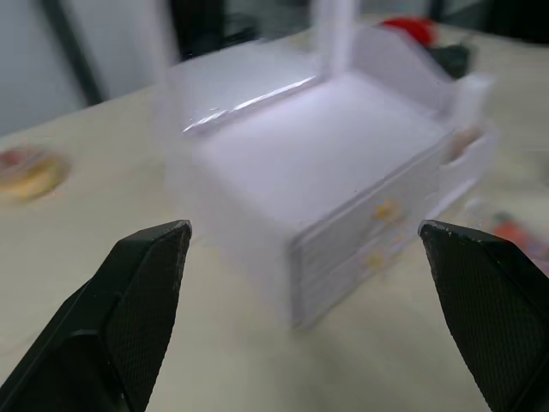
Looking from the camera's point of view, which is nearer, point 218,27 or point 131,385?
point 131,385

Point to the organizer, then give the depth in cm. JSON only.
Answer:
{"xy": [334, 179], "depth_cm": 21.7}

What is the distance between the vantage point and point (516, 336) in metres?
0.062

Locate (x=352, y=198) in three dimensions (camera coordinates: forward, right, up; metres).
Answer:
(0.204, 0.048, 0.003)

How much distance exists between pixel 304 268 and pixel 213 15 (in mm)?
791

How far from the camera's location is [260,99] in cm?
28.2

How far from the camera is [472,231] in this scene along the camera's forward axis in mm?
83

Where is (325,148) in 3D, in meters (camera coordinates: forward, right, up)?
(0.243, 0.038, 0.039)

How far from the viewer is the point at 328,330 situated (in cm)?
26.0

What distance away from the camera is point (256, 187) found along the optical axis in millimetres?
217

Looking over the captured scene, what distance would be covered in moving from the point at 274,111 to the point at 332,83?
0.066m

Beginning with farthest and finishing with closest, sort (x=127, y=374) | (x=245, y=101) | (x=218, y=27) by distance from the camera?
(x=218, y=27) > (x=245, y=101) > (x=127, y=374)

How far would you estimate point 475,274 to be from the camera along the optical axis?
7.5cm

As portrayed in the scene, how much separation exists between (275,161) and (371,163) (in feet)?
0.212

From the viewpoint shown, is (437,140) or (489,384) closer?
(489,384)

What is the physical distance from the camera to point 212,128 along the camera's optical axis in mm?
265

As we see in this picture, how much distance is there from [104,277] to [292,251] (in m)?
0.129

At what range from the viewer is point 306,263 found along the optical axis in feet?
0.660
